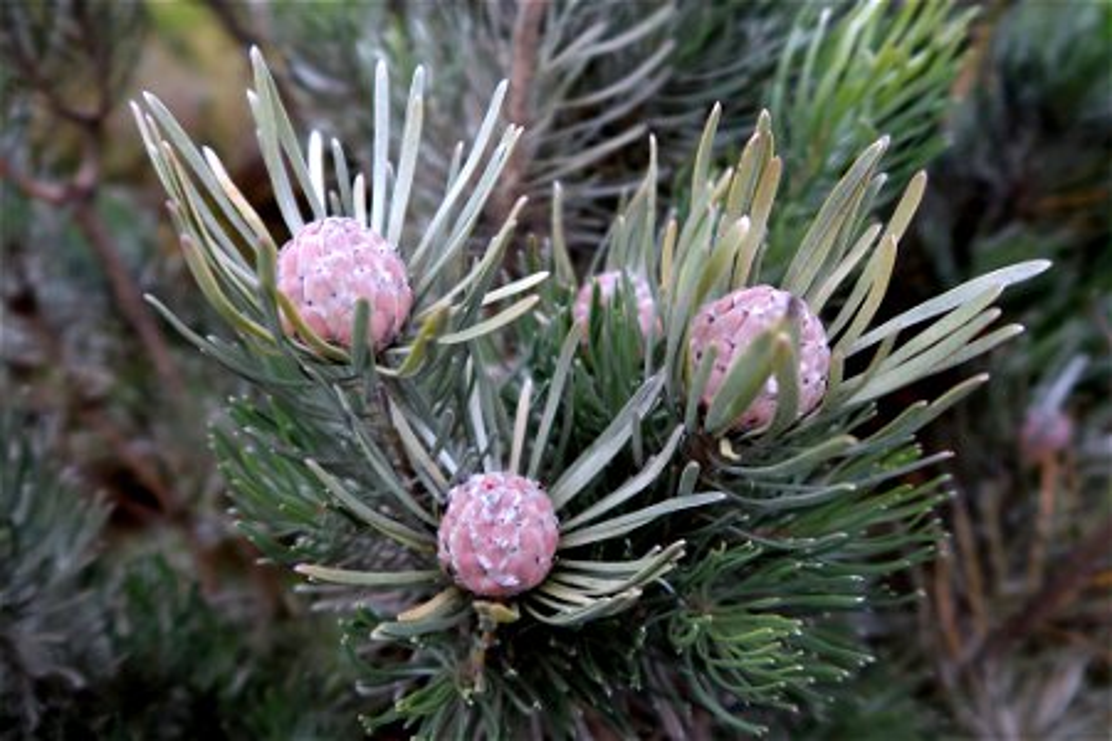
Planning a pinch grasp: is the pink cone at <742, 332> narrower than the 42 millimeters finger gap? Reply YES or NO.
YES
